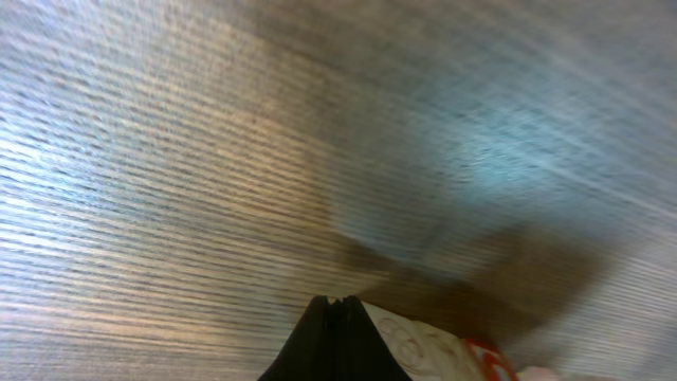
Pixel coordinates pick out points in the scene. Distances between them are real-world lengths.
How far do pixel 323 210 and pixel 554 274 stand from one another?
0.342 feet

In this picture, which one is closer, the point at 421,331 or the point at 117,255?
the point at 117,255

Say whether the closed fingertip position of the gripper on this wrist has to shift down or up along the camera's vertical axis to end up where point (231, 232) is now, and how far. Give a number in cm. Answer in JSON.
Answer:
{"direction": "up", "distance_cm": 2.2}

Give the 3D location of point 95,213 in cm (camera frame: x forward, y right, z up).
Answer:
(8.5, -6.1, -0.5)

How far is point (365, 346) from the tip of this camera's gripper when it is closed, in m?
0.031

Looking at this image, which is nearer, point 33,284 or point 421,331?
point 33,284

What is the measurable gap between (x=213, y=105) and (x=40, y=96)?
3.4 cm

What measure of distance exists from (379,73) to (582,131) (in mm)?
68

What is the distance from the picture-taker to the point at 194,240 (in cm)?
9.5

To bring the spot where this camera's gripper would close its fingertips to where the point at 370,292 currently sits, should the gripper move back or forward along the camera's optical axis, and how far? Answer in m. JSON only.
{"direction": "forward", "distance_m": 0.025}

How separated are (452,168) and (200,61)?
0.072 metres

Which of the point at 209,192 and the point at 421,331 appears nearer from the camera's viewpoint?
the point at 209,192

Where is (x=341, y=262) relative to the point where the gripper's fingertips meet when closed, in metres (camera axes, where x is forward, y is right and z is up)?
(0.015, 0.001, 0.011)

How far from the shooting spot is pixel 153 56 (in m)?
0.070

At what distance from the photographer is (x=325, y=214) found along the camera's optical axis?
0.100 meters

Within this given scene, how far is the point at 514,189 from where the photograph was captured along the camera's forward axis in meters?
0.110

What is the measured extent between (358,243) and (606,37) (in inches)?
3.44

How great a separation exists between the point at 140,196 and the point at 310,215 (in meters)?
0.044

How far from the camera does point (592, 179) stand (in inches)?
4.51

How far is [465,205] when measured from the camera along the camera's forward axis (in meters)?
0.109

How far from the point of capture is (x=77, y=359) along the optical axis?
109mm

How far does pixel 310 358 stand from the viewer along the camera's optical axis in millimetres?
61

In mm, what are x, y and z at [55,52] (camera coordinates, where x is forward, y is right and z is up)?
(66, -56, 27)

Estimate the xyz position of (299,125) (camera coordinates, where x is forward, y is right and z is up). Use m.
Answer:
(0.084, -0.010, 0.016)

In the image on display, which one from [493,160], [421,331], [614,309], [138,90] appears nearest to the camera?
[138,90]

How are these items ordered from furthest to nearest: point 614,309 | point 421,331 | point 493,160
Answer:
point 614,309 → point 421,331 → point 493,160

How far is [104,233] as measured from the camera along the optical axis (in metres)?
0.088
